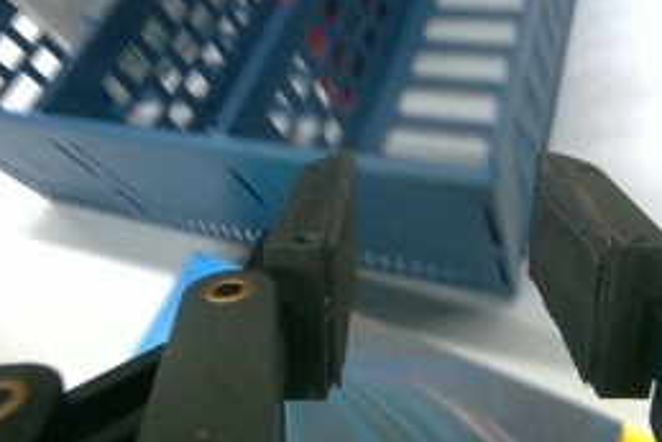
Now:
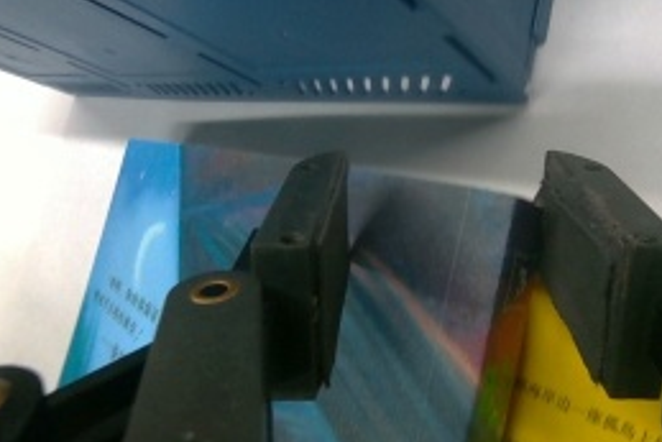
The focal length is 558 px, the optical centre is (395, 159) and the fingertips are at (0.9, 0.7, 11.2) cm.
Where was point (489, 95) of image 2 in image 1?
[485, 287]
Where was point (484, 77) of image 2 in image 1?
[498, 275]
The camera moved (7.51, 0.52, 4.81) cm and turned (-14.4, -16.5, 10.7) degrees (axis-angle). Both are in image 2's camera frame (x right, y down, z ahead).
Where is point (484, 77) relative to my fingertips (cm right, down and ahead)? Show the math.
Match in image 1: (498, 275)
Lens distortion: small
With the camera's turn undone = (498, 275) rotated by (14.4, 16.5, -10.7) degrees = (684, 99)
Parallax in x = 684 - 484 = 200 px
Pixels from centre = 684 - 395 = 289 px
Depth = (focal length * move right - pixels from centre * move ahead) / parallax = (558 * 7.51 - 289 * 4.81) / 200 = (4190.58 - 1390.09) / 200 = 2800.49 / 200 = 14.0 cm
Right of the camera = (x - centre x) * depth / focal length = (484 - 395) * 14.0 / 558 = 2.2 cm
Down from the camera = (y - centre y) * depth / focal length = (77 - 159) * 14.0 / 558 = -2.1 cm
Offset = (right, down, depth) - fingertips = (2.2, -2.1, 14.0) - (0.9, 0.7, 11.2) = (1.3, -2.8, 2.8) cm
If I closed now, would that point be between the fingertips? no
